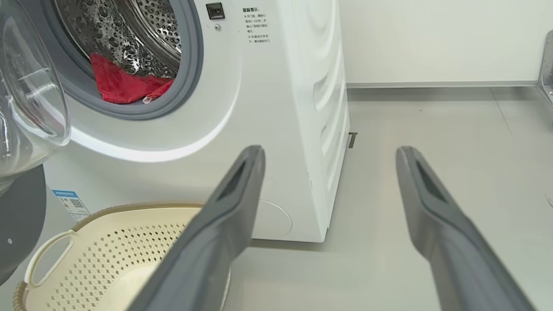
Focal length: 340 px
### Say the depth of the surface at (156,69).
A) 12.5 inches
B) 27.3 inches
B

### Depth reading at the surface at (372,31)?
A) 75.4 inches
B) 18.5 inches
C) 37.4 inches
C

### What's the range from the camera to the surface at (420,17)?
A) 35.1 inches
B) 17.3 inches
A

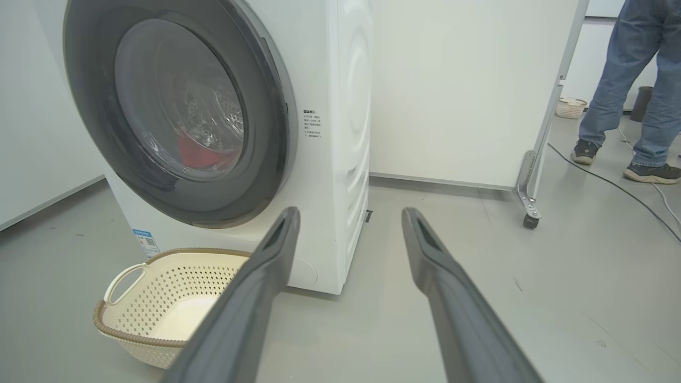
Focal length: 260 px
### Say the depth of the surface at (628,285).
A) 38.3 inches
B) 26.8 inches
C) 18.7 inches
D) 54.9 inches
B

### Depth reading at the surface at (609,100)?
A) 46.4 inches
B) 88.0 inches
A

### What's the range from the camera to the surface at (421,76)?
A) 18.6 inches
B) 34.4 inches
B

